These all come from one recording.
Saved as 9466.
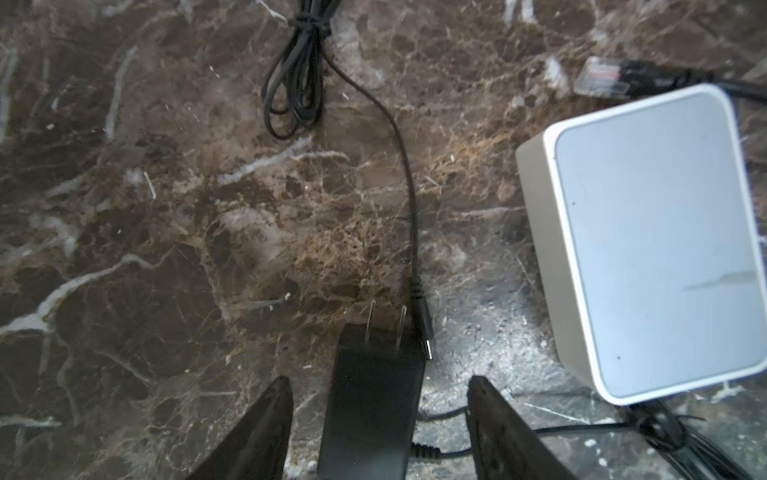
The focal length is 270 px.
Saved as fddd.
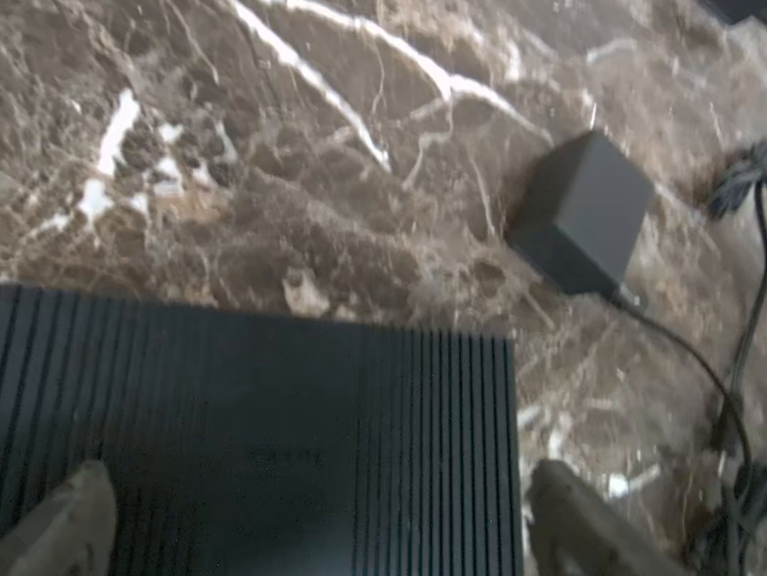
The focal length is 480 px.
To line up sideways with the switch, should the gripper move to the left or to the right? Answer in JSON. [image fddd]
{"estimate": "left"}
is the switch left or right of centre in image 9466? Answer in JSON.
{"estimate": "right"}
